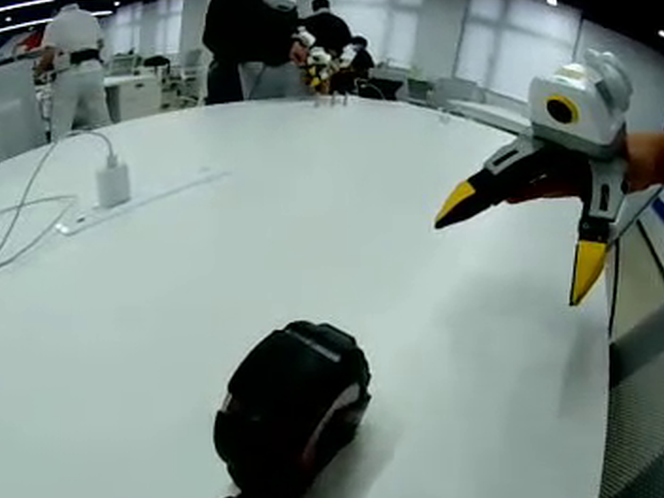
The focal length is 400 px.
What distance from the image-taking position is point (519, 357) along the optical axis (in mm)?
313

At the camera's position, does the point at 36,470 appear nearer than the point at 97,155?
Yes

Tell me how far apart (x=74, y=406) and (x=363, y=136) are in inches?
35.58

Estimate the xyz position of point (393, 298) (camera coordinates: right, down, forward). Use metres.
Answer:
(0.056, 0.046, 0.365)

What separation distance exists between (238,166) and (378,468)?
55.8cm

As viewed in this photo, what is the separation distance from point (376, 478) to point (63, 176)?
2.315 ft

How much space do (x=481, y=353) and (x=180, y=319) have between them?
0.251 meters

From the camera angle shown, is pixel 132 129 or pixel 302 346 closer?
pixel 302 346

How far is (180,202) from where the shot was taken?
50.6 centimetres

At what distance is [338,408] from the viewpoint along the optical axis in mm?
179

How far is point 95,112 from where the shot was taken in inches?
94.29

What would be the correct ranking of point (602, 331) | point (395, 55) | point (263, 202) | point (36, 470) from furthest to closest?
point (395, 55) → point (263, 202) → point (602, 331) → point (36, 470)

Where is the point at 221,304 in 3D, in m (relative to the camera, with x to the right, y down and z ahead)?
(-0.093, 0.045, 0.327)

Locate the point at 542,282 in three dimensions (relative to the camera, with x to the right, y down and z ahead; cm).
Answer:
(25.8, 3.1, 44.5)

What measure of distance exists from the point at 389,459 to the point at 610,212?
0.778 feet

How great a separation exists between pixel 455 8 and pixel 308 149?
5.477 m

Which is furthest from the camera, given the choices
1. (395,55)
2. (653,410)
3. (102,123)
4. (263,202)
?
(395,55)

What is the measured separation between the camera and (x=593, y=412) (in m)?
0.260

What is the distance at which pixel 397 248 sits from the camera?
0.458 m

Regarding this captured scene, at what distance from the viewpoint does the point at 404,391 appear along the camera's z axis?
0.264 m

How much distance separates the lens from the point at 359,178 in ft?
2.206

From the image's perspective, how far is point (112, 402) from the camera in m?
0.221

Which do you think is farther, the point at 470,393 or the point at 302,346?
the point at 470,393
